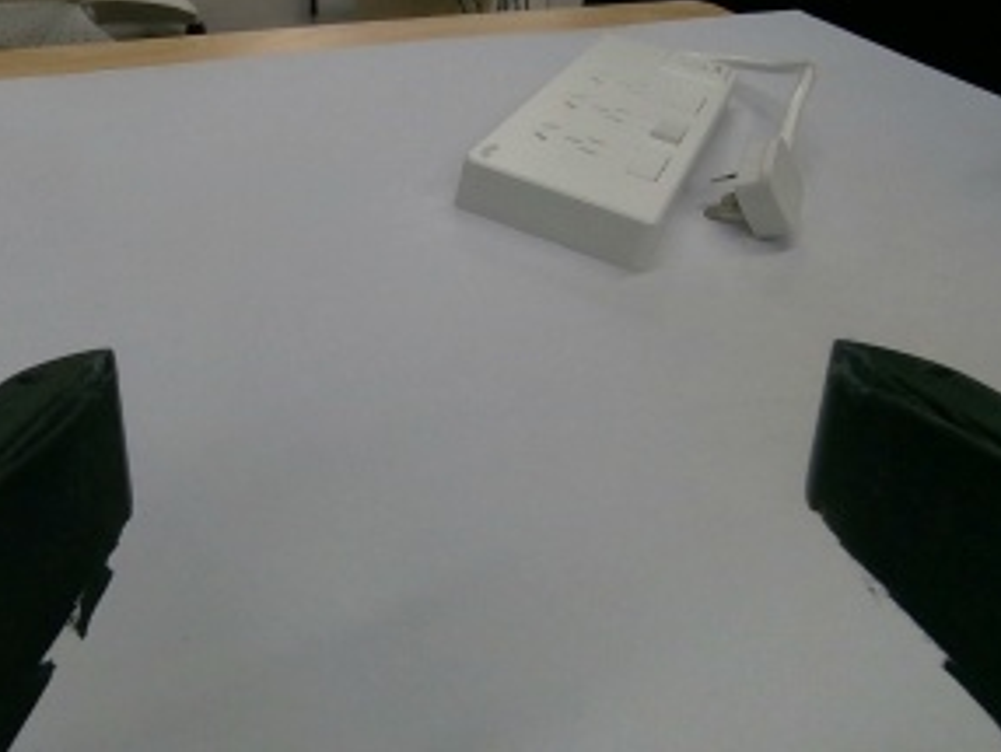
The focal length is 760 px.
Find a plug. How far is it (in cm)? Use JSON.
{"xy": [757, 204], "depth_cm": 33.6}
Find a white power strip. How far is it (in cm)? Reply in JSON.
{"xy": [575, 169], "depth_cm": 33.2}
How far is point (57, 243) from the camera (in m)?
0.294
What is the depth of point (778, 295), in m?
0.317
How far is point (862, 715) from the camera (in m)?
0.182
